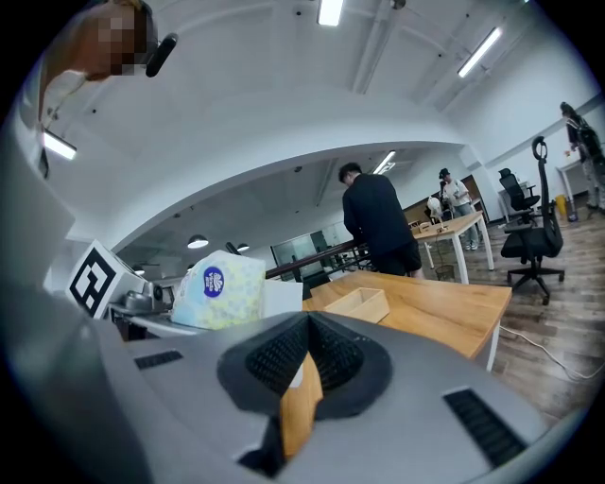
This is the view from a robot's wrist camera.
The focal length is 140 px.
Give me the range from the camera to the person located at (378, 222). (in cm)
106.9 cm
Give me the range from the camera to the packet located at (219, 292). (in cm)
10.8 cm
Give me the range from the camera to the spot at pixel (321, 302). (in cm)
71.1 cm
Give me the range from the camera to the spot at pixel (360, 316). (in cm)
34.5 cm
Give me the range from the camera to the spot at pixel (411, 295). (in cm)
41.6 cm
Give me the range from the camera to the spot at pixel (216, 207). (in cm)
410.0 cm
